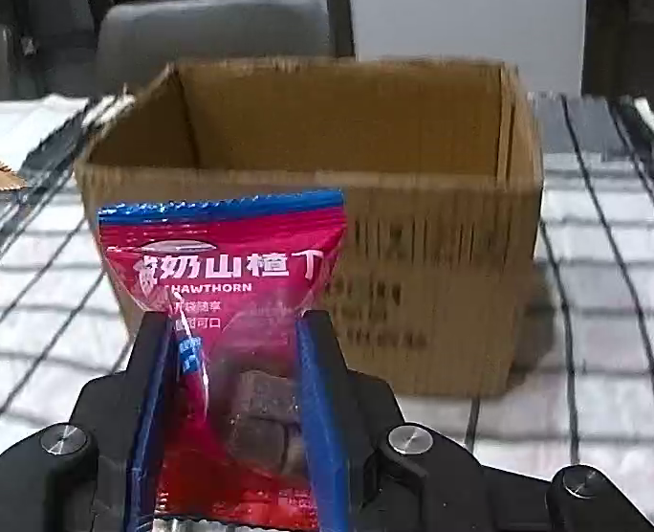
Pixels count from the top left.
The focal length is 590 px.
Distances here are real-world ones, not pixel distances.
Prompt: Point [299, 180] and point [211, 219]: distance?
Response: I'd say 0.130 m.

Prompt: Point [211, 219] further away than point [584, 23]?
Response: no

Prompt: Determine whether point [78, 510] is positioned farther from the camera than point [248, 416].
Response: no

